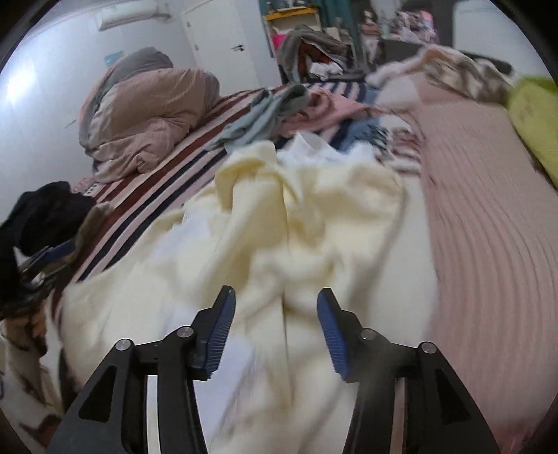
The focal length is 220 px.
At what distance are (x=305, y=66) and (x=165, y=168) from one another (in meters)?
1.659

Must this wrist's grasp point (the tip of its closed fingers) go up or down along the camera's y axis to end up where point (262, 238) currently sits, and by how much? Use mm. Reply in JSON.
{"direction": "up", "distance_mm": 36}

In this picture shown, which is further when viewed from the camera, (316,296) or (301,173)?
(301,173)

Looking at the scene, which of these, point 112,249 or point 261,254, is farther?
point 112,249

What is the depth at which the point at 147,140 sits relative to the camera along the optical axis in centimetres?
54.1

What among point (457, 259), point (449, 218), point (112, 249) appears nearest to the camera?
point (457, 259)

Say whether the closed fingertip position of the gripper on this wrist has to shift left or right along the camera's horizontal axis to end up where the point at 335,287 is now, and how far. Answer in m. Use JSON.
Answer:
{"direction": "right", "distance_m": 0.050}

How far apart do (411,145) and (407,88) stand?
0.320m

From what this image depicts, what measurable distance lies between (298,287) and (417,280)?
0.412 ft

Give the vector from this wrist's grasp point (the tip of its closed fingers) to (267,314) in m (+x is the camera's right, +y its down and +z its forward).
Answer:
(-0.006, 0.030, 0.049)

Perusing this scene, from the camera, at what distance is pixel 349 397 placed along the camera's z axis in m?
0.131

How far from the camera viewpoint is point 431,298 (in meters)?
0.161

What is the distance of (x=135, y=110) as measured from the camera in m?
0.522

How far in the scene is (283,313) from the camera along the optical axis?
0.177m

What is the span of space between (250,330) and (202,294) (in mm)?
55

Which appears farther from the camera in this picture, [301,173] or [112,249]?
[112,249]

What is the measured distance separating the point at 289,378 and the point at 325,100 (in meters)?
0.577

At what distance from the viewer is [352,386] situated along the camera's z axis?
13.7 cm

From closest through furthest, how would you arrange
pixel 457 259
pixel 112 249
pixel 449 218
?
pixel 457 259
pixel 449 218
pixel 112 249

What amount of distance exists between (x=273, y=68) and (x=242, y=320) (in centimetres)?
319.0

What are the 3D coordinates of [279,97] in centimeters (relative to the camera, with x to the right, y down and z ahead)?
(1.4, -34.1, 44.6)

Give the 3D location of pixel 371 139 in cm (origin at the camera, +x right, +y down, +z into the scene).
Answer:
(21.5, -21.4, 39.8)

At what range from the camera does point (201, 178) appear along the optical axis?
434mm

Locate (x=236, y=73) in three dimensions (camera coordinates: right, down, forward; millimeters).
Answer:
(-543, -2442, 2489)

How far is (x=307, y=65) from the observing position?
4.563ft

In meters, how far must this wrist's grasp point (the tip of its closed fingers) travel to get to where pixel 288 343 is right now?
0.062

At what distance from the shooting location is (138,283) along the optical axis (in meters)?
0.255
